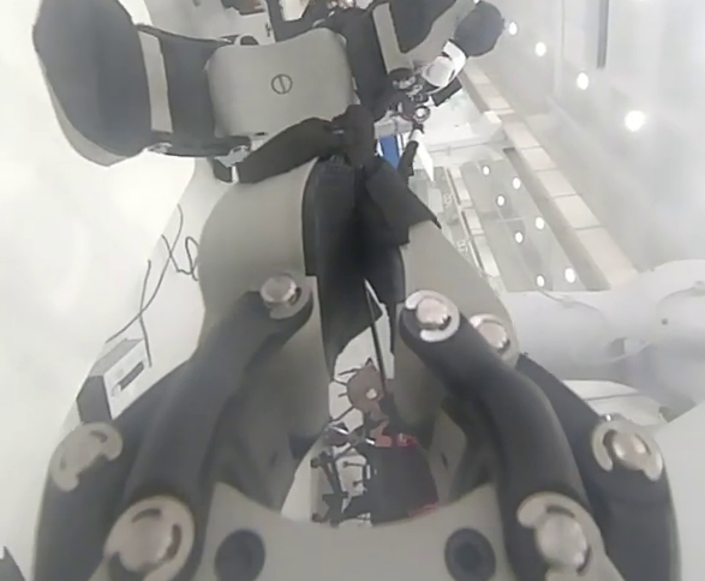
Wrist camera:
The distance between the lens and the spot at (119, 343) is 1.741 m.
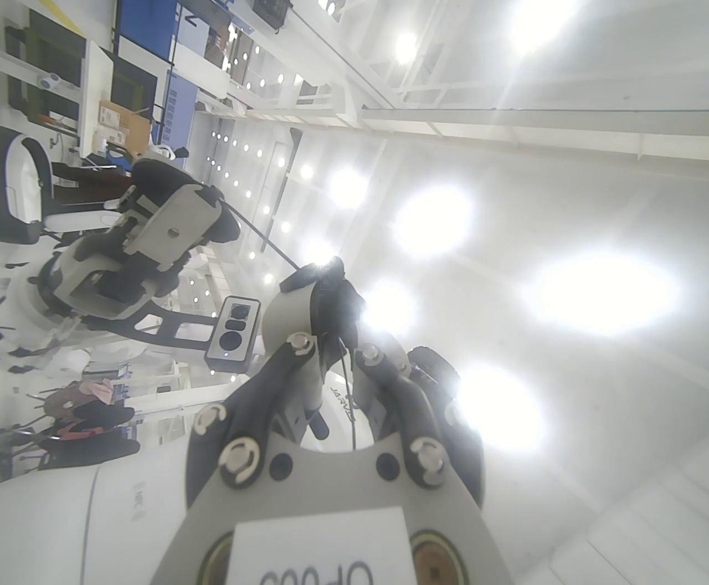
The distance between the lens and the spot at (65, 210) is 1.936 m.
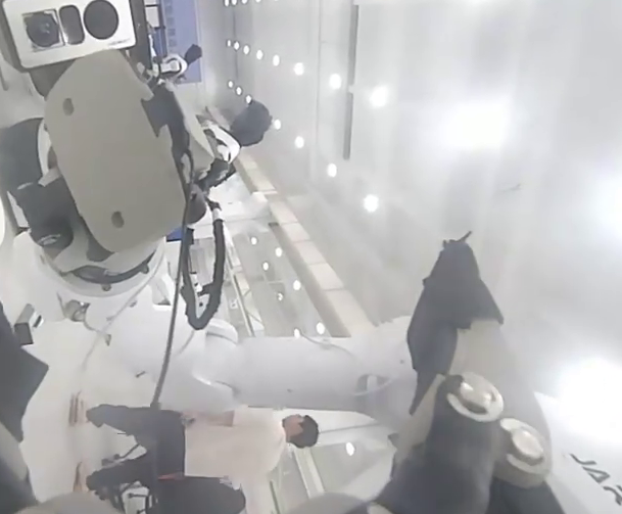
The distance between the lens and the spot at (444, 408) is 0.090 m.
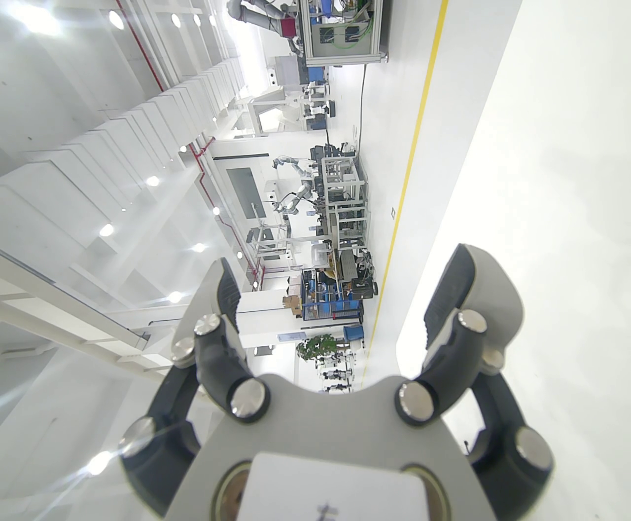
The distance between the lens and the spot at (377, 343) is 4.376 m.
